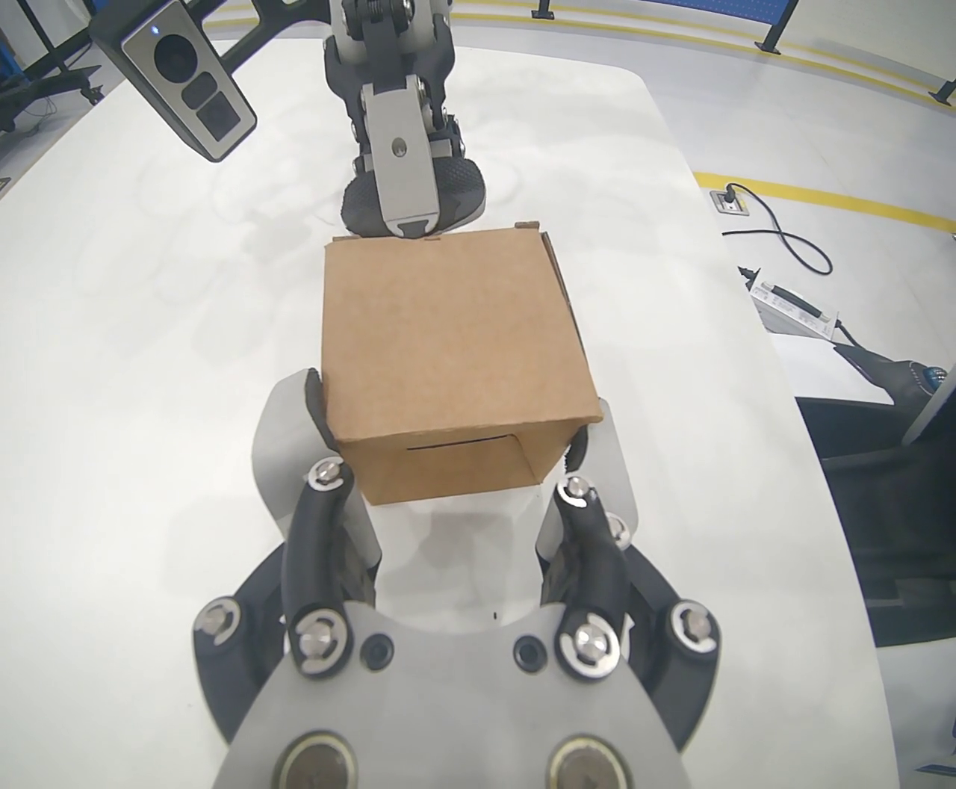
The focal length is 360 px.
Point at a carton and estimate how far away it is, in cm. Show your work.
Pixel: (449, 336)
Opposite edges: (322, 376), (582, 345)
Apparent size = sqrt((582 - 322)^2 + (376 - 345)^2) = 262 px
True size: about 8.4 cm
Depth = focal length * true size / apparent size = 360 * 8.4 / 262 = 11.5 cm
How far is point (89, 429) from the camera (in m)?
0.17
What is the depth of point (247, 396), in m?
0.19
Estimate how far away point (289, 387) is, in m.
0.10
